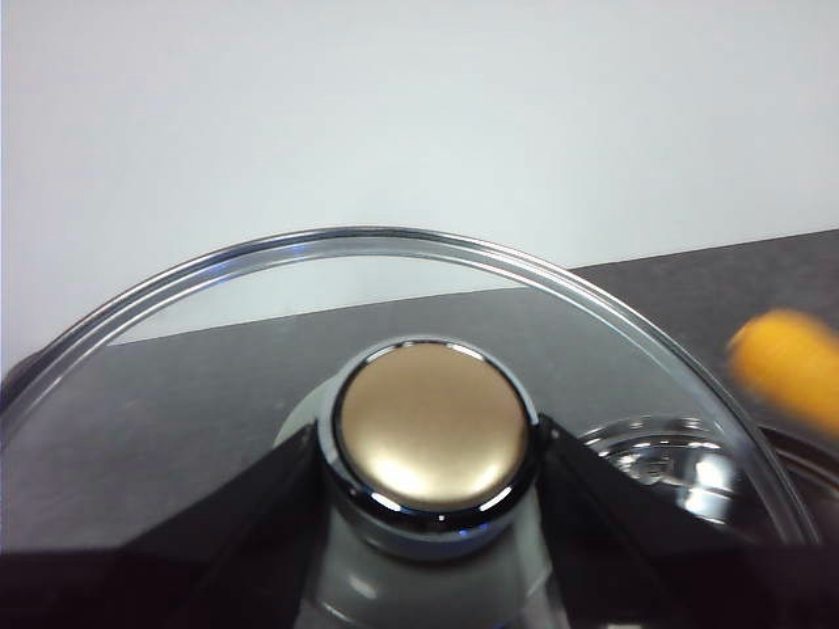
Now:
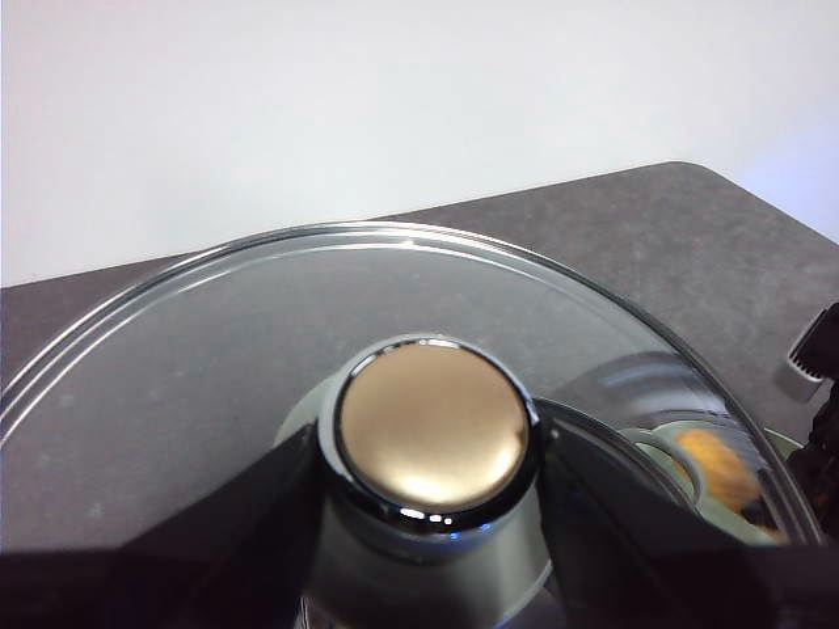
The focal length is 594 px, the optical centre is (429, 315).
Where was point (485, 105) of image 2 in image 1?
[711, 150]
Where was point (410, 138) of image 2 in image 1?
[631, 184]
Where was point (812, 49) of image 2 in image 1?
out of view
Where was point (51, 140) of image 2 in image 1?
[335, 193]
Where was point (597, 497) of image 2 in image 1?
on the gripper
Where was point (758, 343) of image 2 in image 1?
out of view
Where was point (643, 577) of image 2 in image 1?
on the gripper
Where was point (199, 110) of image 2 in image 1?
[447, 166]
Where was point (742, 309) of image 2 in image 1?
out of view
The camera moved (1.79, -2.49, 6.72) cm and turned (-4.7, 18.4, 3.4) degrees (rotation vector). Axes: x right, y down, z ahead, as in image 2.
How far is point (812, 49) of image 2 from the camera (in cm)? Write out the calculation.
In image 1: out of view, so can't triangulate
Depth by eye ≈ 96.5 cm
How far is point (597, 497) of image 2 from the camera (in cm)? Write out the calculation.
In image 1: it moves with the camera, so can't triangulate
Depth by eye ≈ 9.2 cm
